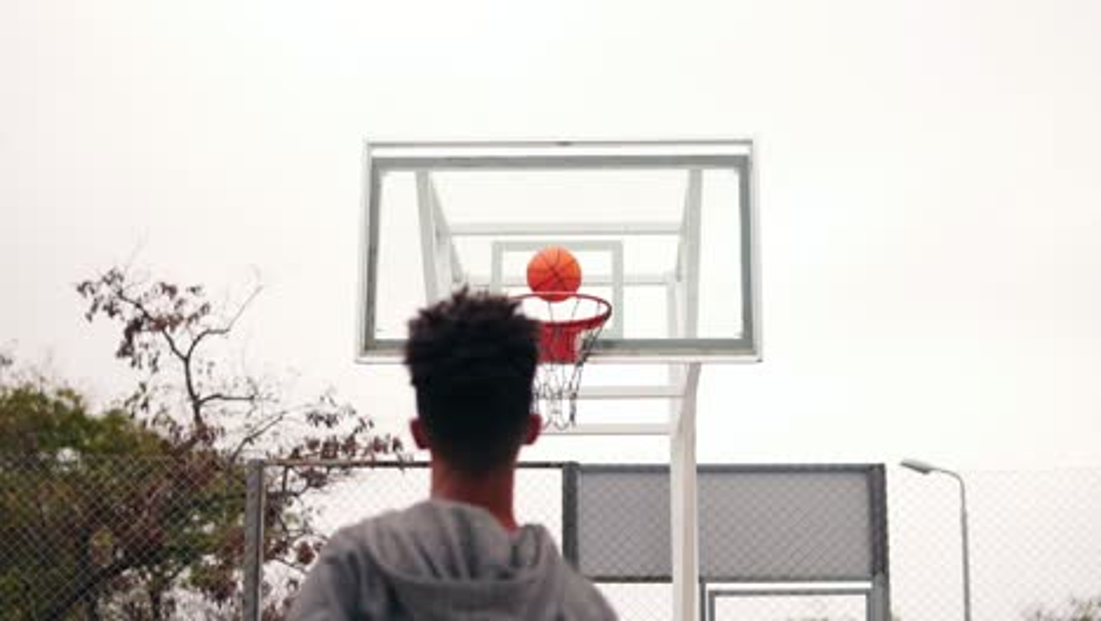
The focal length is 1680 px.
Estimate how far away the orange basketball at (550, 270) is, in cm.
671.9
